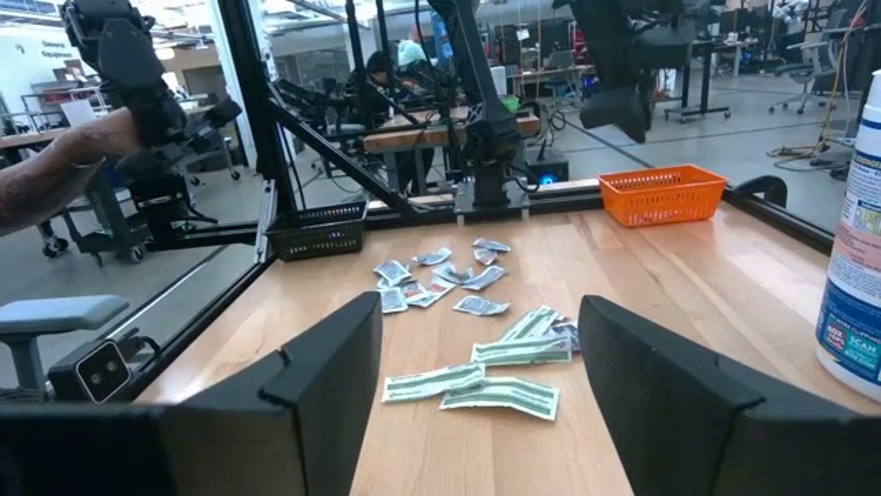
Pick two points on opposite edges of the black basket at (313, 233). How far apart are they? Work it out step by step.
Physical size ≈ 14.2 cm
Edges: (269, 239), (363, 225)
Apparent size = √((363 - 269)² + (239 - 225)²) = 95 px
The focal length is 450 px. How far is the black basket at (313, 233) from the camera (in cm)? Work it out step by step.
Distance from the camera = focal length × physical size / apparent size = 450 × 14.2 / 95 = 67.3 cm
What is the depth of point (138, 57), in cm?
48.1
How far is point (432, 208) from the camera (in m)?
0.777
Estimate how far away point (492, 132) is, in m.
0.687
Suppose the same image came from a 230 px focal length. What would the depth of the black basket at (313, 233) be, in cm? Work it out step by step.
Distance from the camera = focal length × physical size / apparent size = 230 × 14.2 / 95 = 34.4 cm
